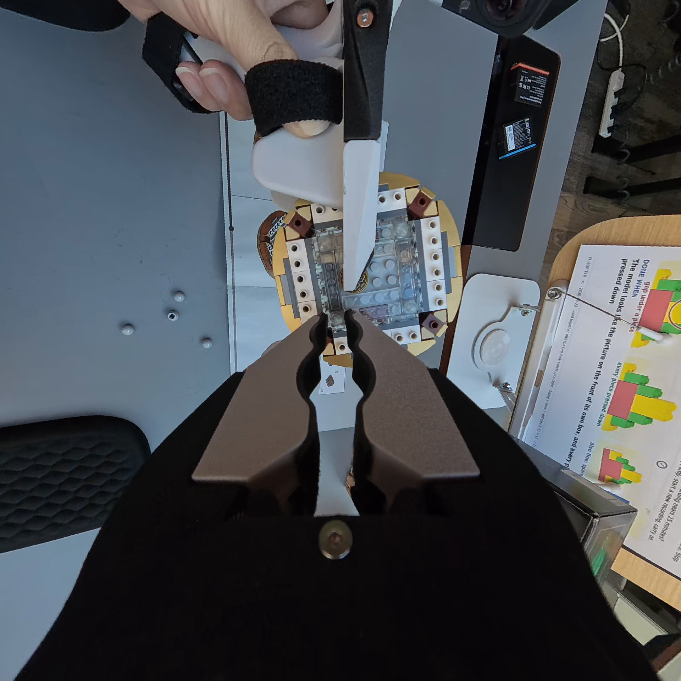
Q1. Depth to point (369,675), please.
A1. Approx. 3.7cm.

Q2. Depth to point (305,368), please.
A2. Approx. 9.9cm.

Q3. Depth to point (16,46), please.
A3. Approx. 21.5cm.

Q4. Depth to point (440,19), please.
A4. Approx. 32.0cm.

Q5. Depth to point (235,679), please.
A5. Approx. 3.7cm.

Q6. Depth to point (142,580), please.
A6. Approx. 4.5cm.

